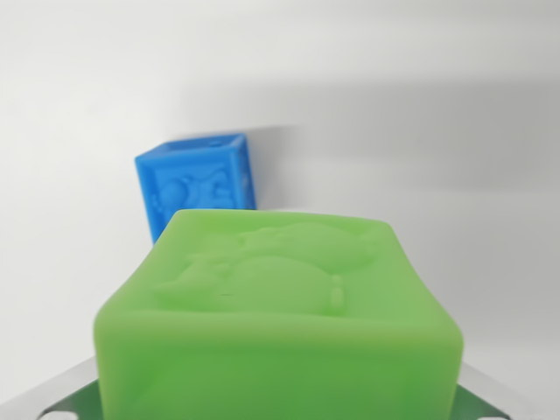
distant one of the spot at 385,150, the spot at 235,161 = the spot at 385,150
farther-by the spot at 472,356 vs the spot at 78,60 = 5.4 centimeters
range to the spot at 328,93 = 27.4 centimeters
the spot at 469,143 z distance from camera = 28.1 centimeters
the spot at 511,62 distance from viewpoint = 26.7 centimeters
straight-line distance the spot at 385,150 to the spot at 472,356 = 16.6 centimeters
